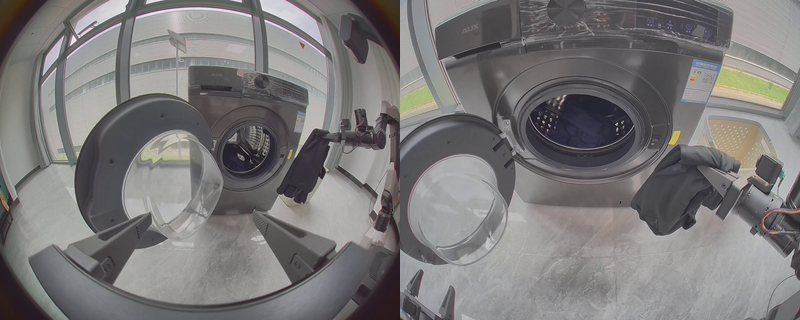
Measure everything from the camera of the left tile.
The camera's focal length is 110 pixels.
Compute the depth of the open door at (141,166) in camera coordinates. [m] 0.195 m.
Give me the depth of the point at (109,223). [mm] 156 mm.
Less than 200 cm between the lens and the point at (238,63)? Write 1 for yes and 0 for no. 1
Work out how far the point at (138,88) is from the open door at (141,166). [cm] 126.9 cm.
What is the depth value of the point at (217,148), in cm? 48.6 cm.
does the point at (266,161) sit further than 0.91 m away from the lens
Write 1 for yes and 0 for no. 0
